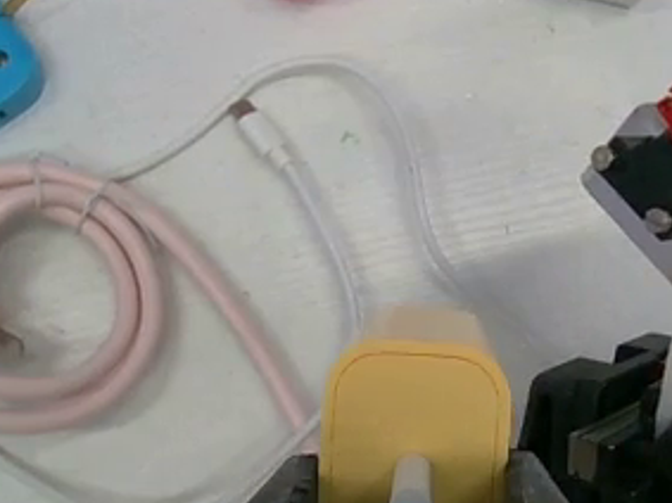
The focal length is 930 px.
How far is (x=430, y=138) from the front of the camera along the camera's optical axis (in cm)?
33.6

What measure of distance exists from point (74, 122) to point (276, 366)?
109 millimetres

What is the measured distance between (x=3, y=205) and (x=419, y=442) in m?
0.220

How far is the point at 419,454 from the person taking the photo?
0.440 ft

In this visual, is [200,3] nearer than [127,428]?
No

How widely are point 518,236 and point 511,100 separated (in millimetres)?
50

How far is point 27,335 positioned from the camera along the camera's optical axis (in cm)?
32.6

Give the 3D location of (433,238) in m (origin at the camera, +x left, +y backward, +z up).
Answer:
(-0.035, -0.330, 0.004)

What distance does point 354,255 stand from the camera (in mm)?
330

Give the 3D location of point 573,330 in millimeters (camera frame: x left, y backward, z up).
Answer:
(-86, -326, -29)

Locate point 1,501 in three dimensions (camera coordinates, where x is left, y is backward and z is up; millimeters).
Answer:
(110, -318, -83)

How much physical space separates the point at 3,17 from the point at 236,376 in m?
0.141

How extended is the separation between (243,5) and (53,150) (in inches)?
3.26

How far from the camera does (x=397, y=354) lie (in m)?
0.135

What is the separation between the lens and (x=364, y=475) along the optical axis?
0.135 metres

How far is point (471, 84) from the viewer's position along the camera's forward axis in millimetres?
339

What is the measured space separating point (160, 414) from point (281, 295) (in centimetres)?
5.7

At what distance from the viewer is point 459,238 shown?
0.331 meters

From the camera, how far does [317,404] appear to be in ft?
1.059
